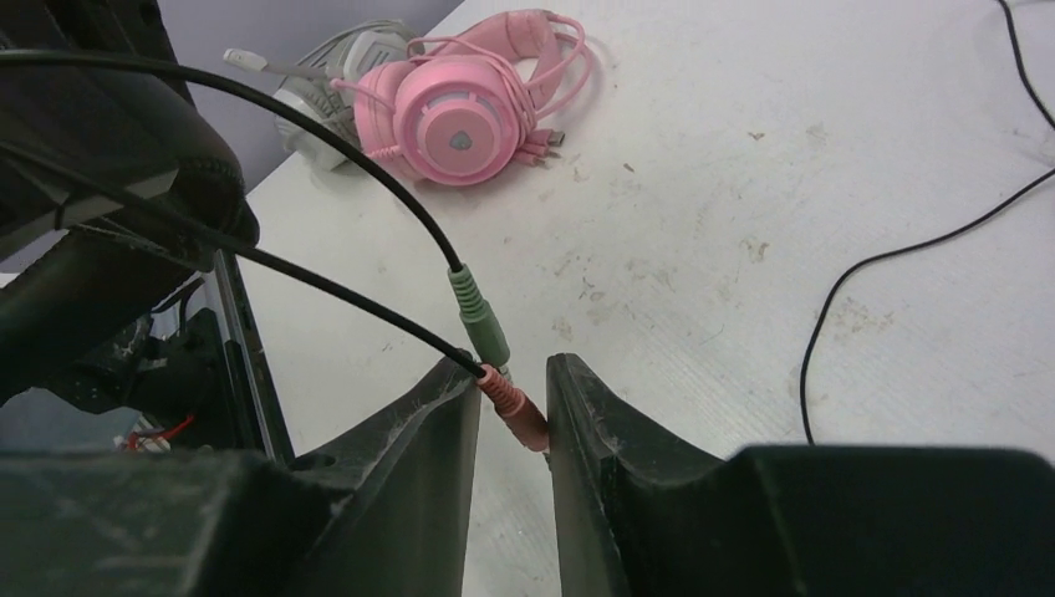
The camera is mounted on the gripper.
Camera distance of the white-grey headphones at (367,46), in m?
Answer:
0.513 m
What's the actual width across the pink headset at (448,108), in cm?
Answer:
21.8 cm
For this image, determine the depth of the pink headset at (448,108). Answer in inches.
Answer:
16.0 in
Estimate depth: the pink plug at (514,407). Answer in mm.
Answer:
133 mm
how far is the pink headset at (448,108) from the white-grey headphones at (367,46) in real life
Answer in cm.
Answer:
17.0 cm
